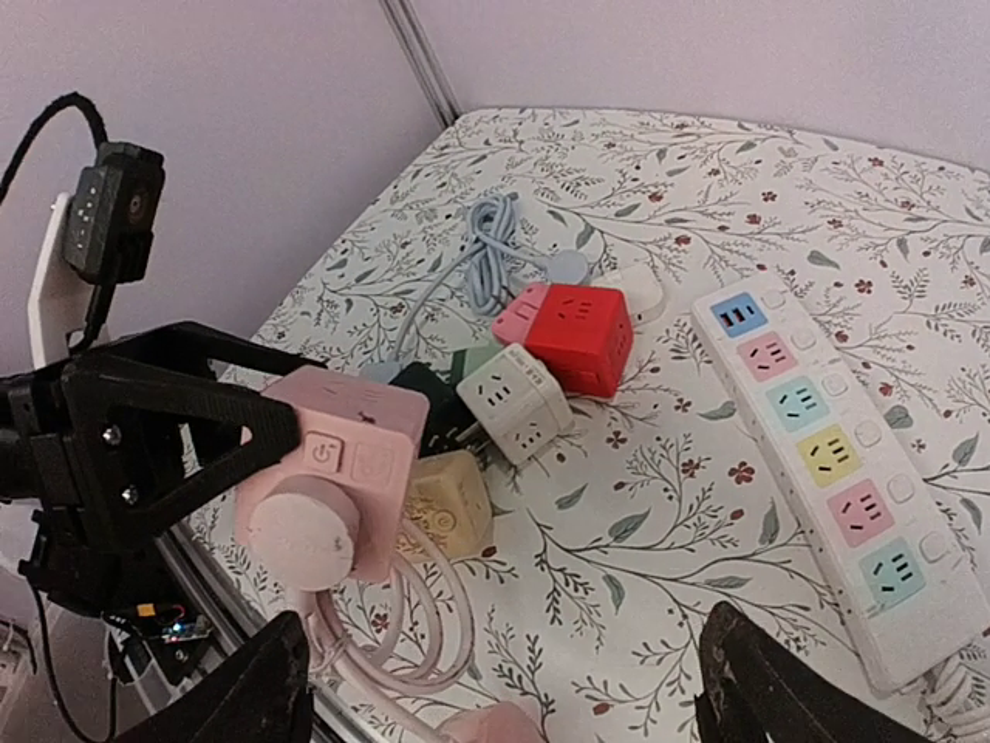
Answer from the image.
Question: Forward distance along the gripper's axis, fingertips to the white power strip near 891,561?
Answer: 9.5 cm

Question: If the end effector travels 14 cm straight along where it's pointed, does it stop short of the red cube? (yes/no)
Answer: yes

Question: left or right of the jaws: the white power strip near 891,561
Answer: right

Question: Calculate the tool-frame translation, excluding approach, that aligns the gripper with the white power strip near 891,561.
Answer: right 22.0 cm, down 10.4 cm

